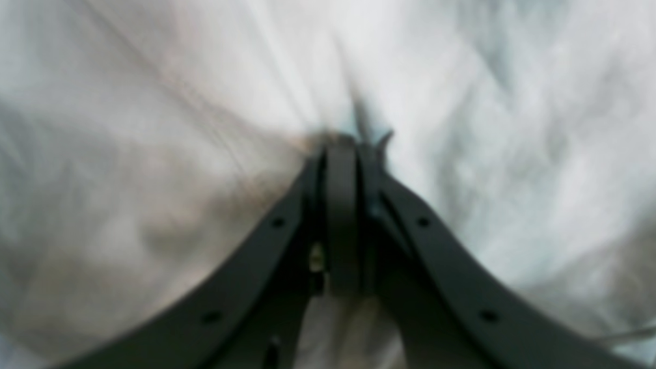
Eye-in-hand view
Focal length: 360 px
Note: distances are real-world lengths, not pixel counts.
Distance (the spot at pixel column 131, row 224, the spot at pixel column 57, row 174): 1.3 inches
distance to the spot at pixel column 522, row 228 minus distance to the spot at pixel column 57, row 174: -0.9 inches
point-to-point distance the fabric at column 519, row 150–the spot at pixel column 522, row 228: 1.0 inches
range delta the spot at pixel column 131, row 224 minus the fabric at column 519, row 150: 1.0 inches
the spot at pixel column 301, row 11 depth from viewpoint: 4.6 inches
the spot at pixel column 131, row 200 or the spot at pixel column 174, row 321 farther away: The spot at pixel column 131, row 200
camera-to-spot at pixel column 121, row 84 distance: 5.2 inches
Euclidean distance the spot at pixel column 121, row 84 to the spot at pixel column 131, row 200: 1.6 inches
